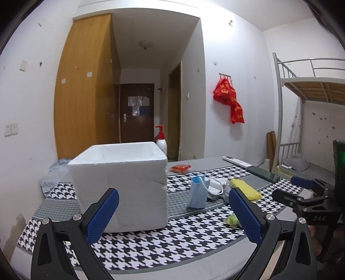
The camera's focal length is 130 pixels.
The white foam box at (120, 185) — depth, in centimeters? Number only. 20.6
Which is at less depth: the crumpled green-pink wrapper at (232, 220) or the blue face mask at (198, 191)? crumpled green-pink wrapper
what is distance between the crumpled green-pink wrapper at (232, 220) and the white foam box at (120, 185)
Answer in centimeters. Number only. 23.9
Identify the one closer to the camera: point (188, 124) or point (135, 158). point (135, 158)
